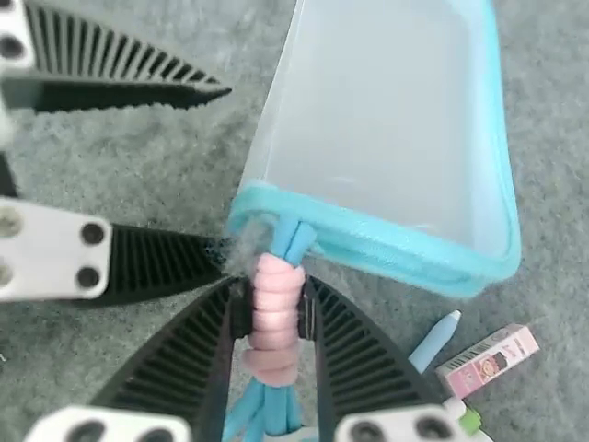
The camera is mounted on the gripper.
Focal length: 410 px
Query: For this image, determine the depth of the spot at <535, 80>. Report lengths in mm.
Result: 286
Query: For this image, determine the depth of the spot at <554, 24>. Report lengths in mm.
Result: 294
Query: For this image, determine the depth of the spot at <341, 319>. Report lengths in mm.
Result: 111
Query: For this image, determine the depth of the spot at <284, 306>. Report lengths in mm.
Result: 122
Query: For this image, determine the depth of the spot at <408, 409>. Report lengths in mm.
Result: 77
